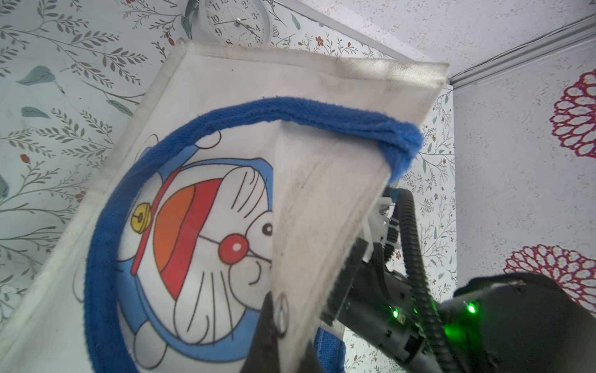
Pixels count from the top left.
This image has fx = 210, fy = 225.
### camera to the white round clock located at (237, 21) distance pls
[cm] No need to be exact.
29 cm

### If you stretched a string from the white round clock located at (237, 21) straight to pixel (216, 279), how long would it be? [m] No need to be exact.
0.31 m

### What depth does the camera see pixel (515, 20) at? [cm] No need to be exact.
46 cm

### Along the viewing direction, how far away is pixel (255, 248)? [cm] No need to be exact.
12 cm

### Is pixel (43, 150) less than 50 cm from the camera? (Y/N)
Y

